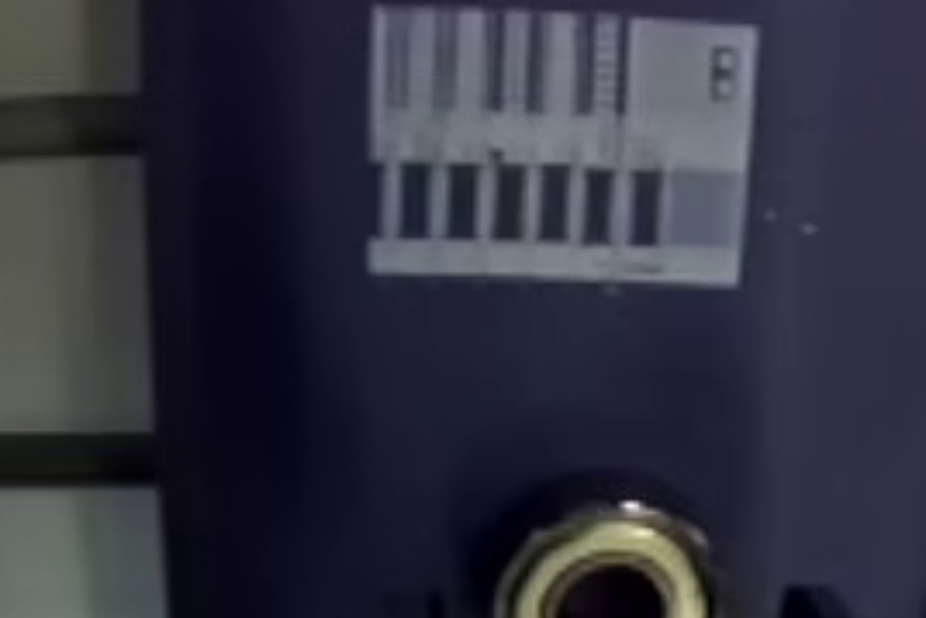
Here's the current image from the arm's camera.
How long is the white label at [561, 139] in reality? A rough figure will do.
0.05 metres

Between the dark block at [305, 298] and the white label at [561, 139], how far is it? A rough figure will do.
0.04 metres

